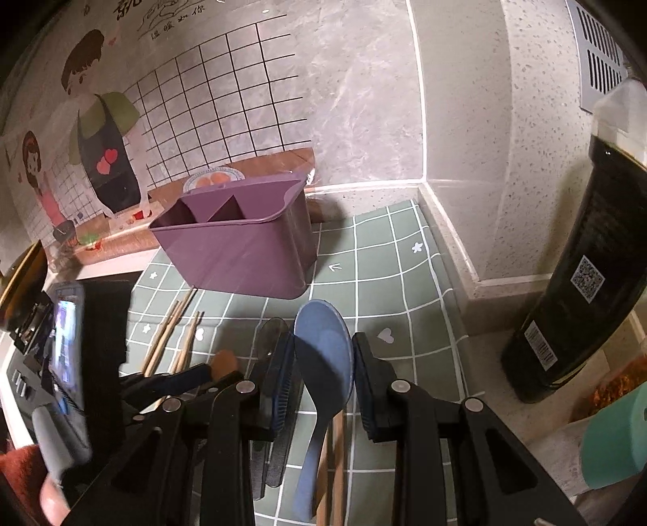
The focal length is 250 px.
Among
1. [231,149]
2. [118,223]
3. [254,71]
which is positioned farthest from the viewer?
[118,223]

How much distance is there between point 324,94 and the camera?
245mm

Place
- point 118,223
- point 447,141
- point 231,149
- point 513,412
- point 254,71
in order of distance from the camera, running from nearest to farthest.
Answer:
1. point 513,412
2. point 447,141
3. point 254,71
4. point 231,149
5. point 118,223

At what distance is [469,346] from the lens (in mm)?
163

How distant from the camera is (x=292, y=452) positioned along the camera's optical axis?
152 mm

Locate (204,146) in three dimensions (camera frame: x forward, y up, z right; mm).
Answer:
(297, 186, -171)

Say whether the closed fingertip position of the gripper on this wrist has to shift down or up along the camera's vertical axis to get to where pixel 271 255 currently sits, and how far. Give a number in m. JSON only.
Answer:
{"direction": "up", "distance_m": 0.055}

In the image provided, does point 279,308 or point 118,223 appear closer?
point 279,308

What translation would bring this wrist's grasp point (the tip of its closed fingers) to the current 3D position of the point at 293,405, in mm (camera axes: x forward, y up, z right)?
(51, -69, -24)

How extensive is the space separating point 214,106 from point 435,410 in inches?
14.80

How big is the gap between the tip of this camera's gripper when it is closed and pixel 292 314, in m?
0.127

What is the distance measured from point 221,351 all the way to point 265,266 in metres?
0.098

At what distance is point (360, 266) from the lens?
0.929ft

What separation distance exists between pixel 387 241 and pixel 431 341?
141 mm

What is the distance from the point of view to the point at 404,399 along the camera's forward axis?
2.79 inches

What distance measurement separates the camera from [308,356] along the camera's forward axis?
0.354 ft

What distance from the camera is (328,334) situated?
10.5 cm

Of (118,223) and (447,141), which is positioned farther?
(118,223)

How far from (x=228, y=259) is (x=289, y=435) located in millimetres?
177

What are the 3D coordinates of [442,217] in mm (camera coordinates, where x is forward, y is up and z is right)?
(242, 62, 129)

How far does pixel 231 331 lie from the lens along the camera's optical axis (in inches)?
9.72

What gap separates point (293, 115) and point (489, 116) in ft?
0.771

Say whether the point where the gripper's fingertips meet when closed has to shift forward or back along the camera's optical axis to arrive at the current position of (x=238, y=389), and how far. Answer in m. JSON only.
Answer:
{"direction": "back", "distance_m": 0.054}

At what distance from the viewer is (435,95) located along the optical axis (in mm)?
192

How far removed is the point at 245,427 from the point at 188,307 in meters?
0.269

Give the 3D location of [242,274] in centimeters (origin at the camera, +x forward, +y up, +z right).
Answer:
(25.7, 0.1, -8.5)

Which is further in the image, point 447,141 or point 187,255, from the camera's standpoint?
point 187,255
